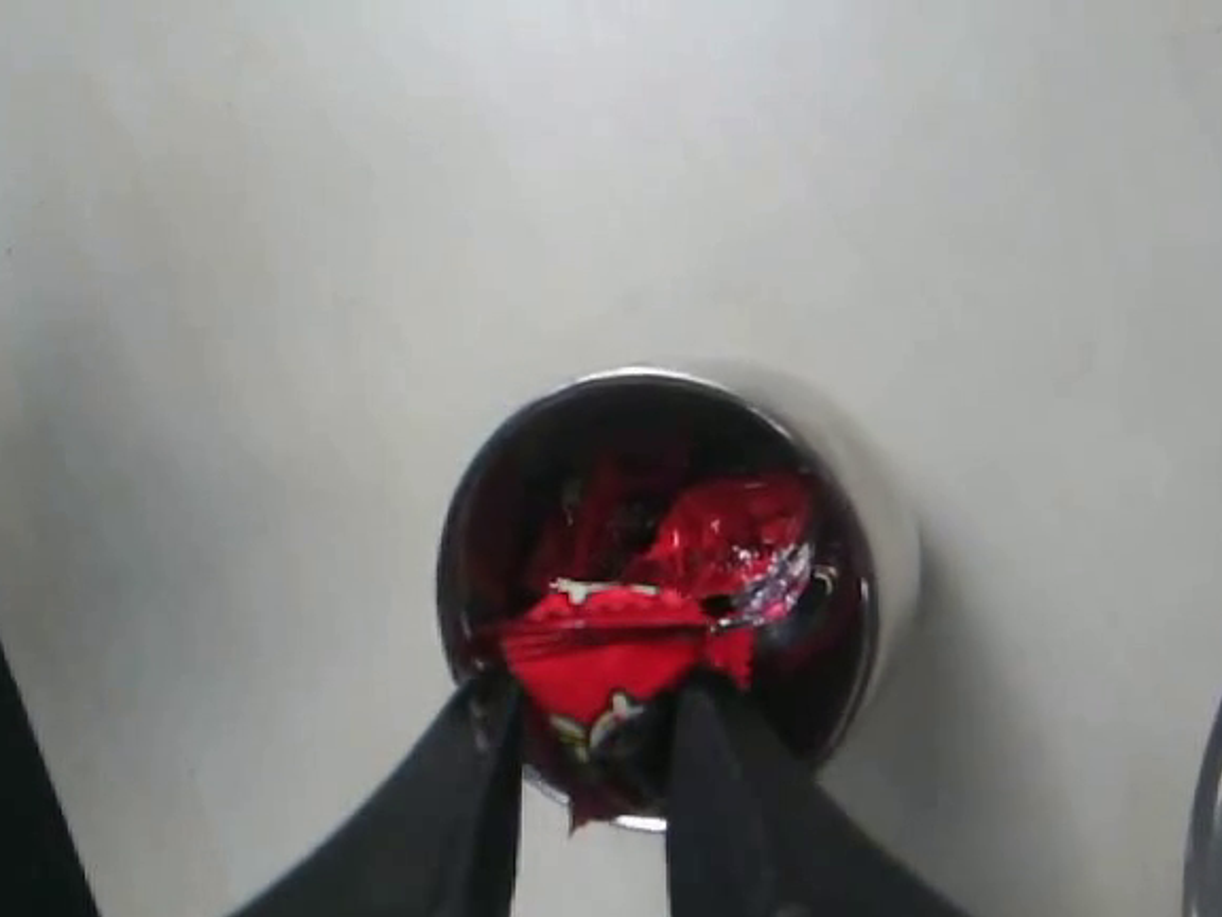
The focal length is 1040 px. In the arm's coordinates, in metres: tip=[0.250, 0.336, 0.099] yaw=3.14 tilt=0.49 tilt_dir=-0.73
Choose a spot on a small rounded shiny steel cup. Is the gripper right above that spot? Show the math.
Small rounded shiny steel cup: pixel (762, 412)
Spot straight below the gripper: (602, 741)
Offset right in the picture ~ 0.011 m
Offset up in the picture ~ 0.039 m
Picture right, in the arm's axes = (cos(yaw), sin(yaw)) = (cos(3.14), sin(3.14)) = (-1.000, 0.002)
Picture up, in the arm's axes = (-sin(yaw), cos(yaw)) = (-0.002, -1.000)
Move = offset right * picture right + offset up * picture up = 0.011 * (-1.000, 0.002) + 0.039 * (-0.002, -1.000) = (-0.011, -0.039) m
Target = tip + move = (0.250, 0.336) + (-0.011, -0.039) = (0.239, 0.297) m
Length of the move = sqrt((-0.011)**2 + (-0.039)**2) = 0.041 m
Lined up (within 0.02 m)? 0.041 >= 0.02, so no
